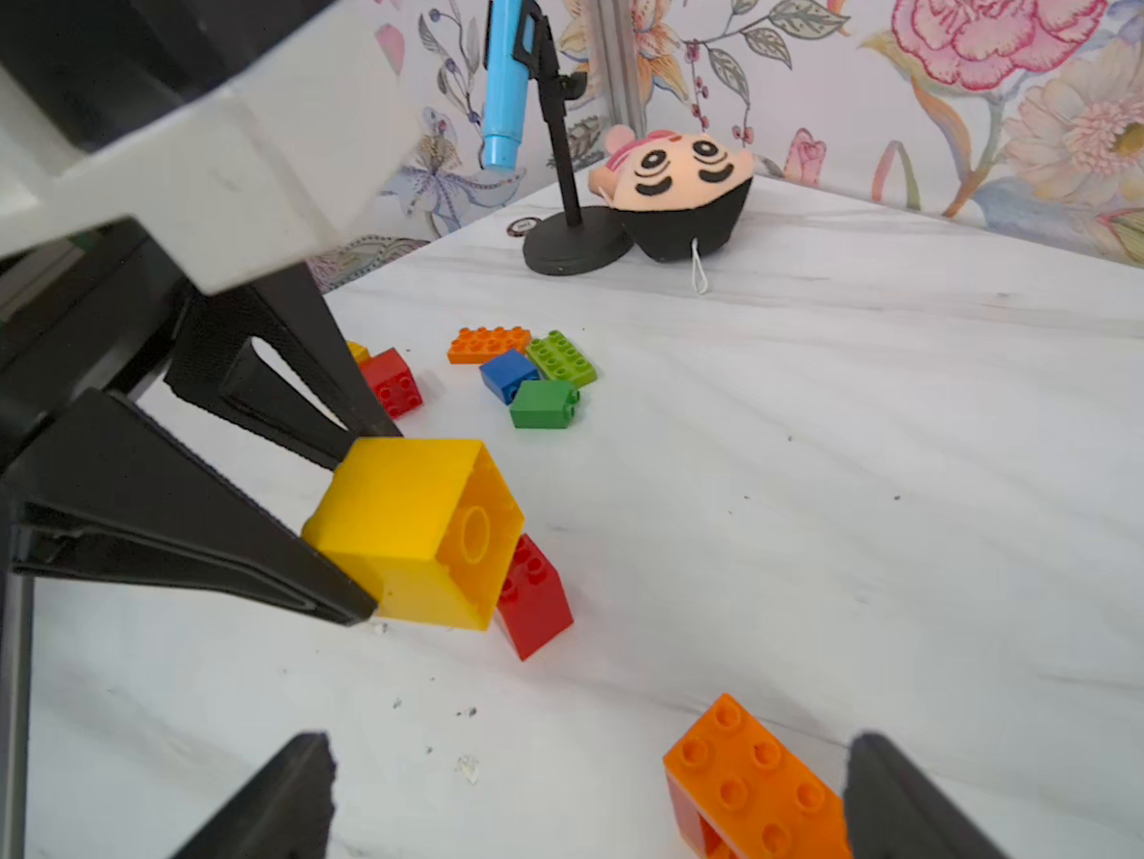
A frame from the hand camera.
Suppose the picture is mirrored left-to-right. Is the yellow lego brick @ column 418, row 520 then to the left or right of the plush doll?
Options: right | left
right
Working leftmost-first in the camera view, which should be grasped before the other, the yellow lego brick @ column 418, row 520 or the plush doll?
Options: the yellow lego brick | the plush doll
the yellow lego brick
If the camera's view of one object were obstructed by the other after lining them up, which would be getting obstructed, the yellow lego brick @ column 418, row 520 or the plush doll?
Options: the yellow lego brick | the plush doll
the plush doll
In a camera frame with z pointing forward, is the z-offset from the plush doll to the yellow lego brick @ column 418, row 520 positive or negative?
Options: negative | positive
negative
